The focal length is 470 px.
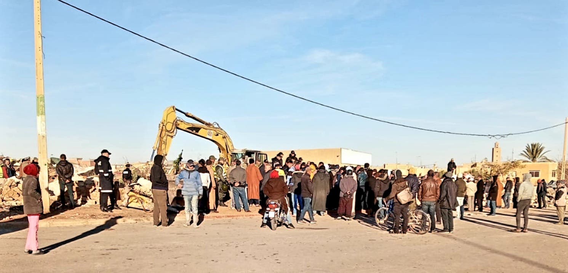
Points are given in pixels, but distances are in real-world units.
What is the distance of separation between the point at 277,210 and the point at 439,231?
4.96 m

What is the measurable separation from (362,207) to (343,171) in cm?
173

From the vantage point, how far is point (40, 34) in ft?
44.5

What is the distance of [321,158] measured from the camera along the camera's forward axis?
51938 mm

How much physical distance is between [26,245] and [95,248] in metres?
1.31

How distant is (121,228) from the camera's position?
1277cm

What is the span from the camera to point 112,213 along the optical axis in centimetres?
1462

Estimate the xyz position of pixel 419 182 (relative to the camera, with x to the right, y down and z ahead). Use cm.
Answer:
(447, 153, 1551)

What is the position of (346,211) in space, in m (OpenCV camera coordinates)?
(2.21, 2.64, 16.47)

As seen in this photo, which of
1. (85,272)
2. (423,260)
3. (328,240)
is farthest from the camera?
(328,240)

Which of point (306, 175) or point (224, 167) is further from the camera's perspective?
point (224, 167)

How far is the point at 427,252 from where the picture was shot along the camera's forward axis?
1040 cm

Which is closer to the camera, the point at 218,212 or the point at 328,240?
the point at 328,240

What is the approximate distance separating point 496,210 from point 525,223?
8251 mm

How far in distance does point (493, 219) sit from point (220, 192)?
424 inches

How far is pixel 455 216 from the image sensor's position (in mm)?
18500

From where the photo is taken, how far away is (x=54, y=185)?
17438 mm

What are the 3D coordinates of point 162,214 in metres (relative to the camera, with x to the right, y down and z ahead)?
(-3.40, 2.17, 13.07)

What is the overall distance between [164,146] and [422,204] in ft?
44.0

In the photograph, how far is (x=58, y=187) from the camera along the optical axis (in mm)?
17156

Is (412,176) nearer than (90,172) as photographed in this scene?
Yes

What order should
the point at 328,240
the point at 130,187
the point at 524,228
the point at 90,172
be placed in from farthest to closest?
the point at 90,172 > the point at 130,187 > the point at 524,228 > the point at 328,240

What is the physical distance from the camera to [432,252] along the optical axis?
10516mm
